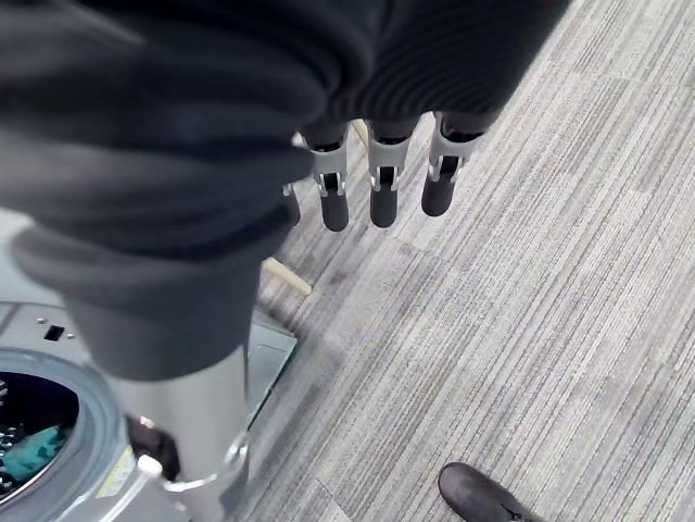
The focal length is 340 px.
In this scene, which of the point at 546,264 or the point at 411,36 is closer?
the point at 411,36

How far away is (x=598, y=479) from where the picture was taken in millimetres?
492

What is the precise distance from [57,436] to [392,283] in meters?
0.613

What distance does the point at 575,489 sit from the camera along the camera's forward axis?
49.8 cm

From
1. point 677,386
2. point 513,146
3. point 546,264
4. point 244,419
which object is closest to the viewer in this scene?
point 244,419

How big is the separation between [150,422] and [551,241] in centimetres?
72.8

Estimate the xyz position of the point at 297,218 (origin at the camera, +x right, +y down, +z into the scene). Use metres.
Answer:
(-0.007, -0.013, 0.073)

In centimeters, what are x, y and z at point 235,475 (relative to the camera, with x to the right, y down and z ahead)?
(-2.5, 5.2, 9.0)

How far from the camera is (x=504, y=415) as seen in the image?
1.860ft

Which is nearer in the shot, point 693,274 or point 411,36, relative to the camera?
point 411,36

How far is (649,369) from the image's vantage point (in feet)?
1.693

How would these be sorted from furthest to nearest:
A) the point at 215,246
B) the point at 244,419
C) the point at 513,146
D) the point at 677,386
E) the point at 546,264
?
the point at 513,146
the point at 546,264
the point at 677,386
the point at 244,419
the point at 215,246

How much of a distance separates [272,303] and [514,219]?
55.7 cm

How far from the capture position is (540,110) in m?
0.748

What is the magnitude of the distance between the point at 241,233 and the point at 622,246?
2.439 feet

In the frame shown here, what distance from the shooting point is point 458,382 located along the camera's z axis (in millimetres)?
611

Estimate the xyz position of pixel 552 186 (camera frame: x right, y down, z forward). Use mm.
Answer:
(435, -179, 677)

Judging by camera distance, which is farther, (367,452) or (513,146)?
(513,146)

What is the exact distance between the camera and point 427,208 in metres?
0.169

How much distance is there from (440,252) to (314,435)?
0.447 meters

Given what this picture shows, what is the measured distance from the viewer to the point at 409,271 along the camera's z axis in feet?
2.373

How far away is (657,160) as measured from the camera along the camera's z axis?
62.0cm

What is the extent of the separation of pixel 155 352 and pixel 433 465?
631mm
